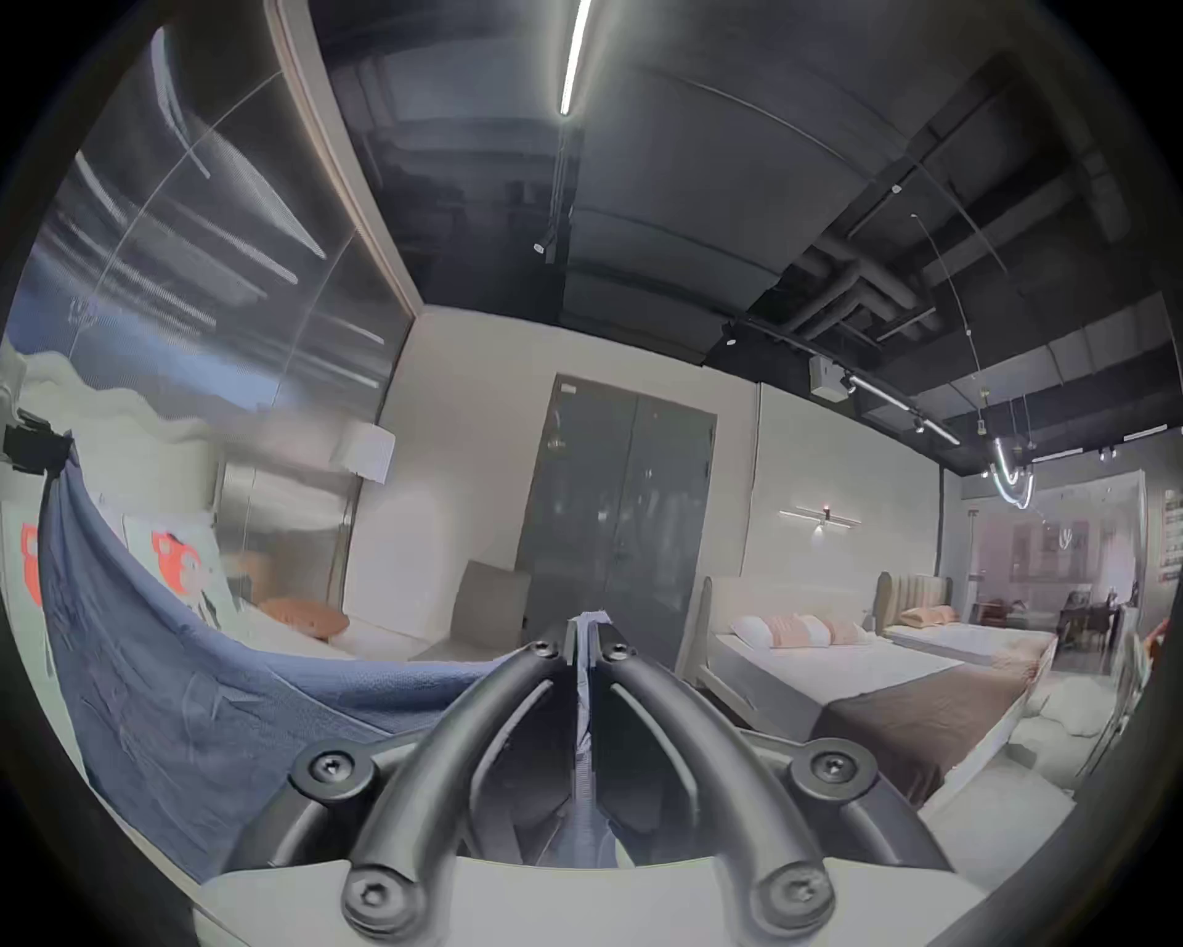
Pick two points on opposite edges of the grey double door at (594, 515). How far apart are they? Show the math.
True span ≈ 146.3 cm
Opposite edges: (527, 501), (700, 539)
Span in pixels = √((700 − 527)² + (539 − 501)²) = 177 px
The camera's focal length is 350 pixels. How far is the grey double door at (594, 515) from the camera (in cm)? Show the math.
Distance from the camera = focal length × true span / span in pixels = 350 × 146.3 / 177 = 289.3 cm
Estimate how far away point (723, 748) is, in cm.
5.1
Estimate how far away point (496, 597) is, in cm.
170.8
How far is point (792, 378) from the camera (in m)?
3.241
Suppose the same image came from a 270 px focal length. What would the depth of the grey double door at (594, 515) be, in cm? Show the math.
Distance from the camera = focal length × true span / span in pixels = 270 × 146.3 / 177 = 223.2 cm
